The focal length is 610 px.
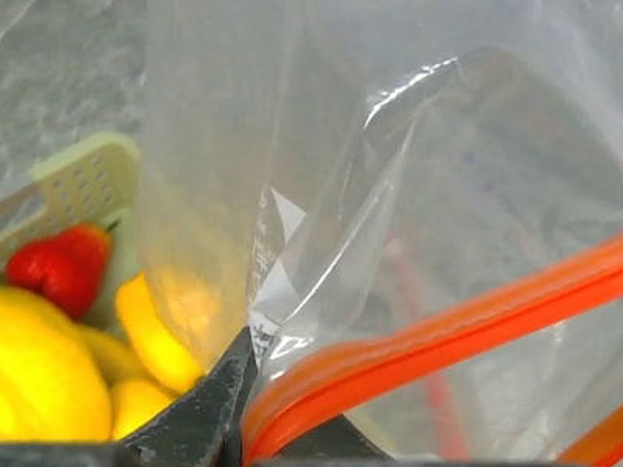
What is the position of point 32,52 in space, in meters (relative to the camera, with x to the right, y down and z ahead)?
(-0.238, -0.154, 0.518)

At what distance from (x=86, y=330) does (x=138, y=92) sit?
226mm

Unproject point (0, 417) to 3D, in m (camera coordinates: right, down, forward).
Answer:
(-0.155, 0.091, 0.293)

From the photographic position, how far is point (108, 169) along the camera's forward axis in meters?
0.416

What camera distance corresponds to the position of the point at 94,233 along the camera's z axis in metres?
0.425

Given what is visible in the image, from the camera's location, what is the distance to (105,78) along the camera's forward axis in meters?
0.520

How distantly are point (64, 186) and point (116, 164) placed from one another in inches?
1.47

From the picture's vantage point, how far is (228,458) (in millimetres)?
75

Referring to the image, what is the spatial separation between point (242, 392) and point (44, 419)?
0.231 m

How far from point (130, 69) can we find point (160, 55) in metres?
0.029

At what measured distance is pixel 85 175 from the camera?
0.404 metres

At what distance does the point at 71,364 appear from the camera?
0.308 meters

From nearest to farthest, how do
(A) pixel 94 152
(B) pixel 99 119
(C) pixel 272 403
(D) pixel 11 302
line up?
(C) pixel 272 403, (D) pixel 11 302, (A) pixel 94 152, (B) pixel 99 119

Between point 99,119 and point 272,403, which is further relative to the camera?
point 99,119

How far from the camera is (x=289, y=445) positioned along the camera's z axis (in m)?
0.082

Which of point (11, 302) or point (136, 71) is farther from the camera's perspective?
point (136, 71)

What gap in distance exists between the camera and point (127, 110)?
0.510 meters

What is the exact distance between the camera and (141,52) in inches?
21.24

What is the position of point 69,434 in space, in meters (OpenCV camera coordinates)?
(-0.121, 0.101, 0.296)

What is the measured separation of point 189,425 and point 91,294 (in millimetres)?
338

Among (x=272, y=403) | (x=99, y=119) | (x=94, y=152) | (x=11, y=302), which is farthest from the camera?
(x=99, y=119)

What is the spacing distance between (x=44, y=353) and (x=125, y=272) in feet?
0.468
